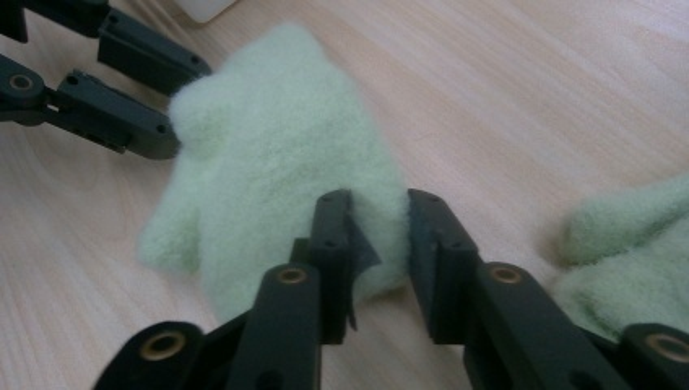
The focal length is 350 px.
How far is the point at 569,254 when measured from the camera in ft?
0.345

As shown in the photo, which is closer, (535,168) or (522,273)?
(522,273)

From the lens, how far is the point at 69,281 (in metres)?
0.136

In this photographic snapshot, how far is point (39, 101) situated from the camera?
11.3 cm

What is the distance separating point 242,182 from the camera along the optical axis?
0.091 metres

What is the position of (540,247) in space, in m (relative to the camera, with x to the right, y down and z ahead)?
(0.061, 0.016, 0.109)

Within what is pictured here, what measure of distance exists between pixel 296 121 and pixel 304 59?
3.3 centimetres

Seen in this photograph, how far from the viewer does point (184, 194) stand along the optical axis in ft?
0.312

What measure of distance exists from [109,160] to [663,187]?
0.659ft

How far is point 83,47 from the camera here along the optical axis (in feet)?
0.600

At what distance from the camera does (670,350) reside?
51mm

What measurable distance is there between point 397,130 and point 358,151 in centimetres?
4.5

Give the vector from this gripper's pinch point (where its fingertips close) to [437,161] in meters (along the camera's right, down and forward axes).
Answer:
(0.024, -0.018, 0.012)

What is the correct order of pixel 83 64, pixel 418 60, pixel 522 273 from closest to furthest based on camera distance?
pixel 522 273 → pixel 418 60 → pixel 83 64

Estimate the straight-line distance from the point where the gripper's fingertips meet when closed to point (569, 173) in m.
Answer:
0.067

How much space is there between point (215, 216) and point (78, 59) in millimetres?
157

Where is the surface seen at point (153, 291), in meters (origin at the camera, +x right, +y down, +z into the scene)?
(-0.069, 0.035, 0.128)

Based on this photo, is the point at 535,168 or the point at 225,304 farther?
the point at 535,168

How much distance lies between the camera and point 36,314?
5.26 inches

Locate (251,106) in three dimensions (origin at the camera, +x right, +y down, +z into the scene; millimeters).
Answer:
(-26, -25, 100)

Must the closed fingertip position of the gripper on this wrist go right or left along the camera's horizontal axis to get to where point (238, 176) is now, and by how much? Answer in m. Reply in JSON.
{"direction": "left", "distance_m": 0.036}

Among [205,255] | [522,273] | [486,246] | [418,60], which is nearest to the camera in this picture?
[522,273]

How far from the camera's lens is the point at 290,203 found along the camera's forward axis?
0.090 meters

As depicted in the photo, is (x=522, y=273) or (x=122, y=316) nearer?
(x=522, y=273)

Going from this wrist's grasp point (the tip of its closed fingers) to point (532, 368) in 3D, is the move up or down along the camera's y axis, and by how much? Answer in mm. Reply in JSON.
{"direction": "down", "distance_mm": 17}

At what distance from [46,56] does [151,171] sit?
10.9 centimetres
